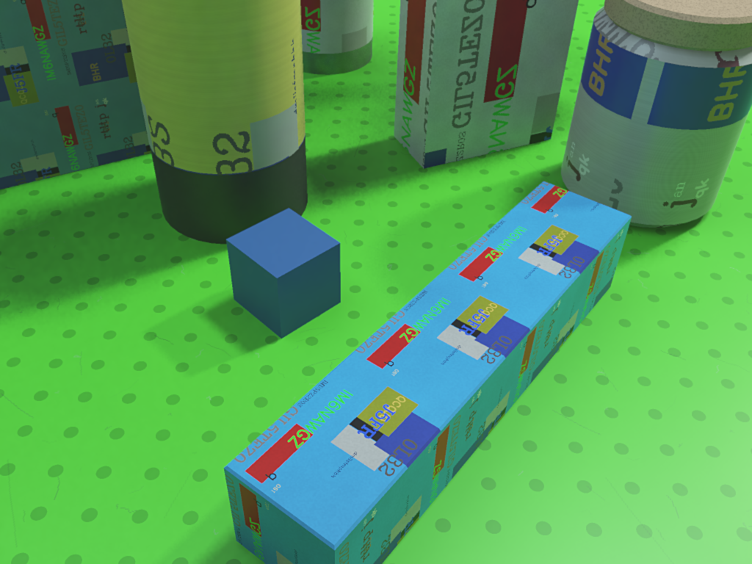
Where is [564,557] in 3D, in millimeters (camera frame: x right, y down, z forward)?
(62, 91, 253)

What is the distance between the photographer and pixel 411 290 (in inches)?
13.86

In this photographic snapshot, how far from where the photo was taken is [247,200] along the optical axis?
36.0 cm

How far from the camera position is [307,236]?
325 millimetres

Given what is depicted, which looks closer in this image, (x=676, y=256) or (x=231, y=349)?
(x=231, y=349)

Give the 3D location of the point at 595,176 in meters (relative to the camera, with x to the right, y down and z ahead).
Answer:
(0.111, -0.053, 0.385)

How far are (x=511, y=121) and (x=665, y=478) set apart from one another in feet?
0.753

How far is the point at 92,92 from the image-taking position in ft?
1.304

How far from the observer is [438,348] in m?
0.266

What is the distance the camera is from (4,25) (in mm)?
358

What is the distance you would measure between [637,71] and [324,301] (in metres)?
0.174

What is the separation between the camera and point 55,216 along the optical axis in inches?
15.27

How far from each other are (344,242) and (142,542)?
6.89 inches

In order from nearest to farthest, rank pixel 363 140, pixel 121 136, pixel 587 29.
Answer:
pixel 121 136, pixel 363 140, pixel 587 29

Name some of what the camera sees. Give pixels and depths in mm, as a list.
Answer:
- cube (285, 271): 307 mm

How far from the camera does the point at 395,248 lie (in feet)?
1.231

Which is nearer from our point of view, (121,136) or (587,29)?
(121,136)

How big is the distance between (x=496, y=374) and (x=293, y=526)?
3.46 inches
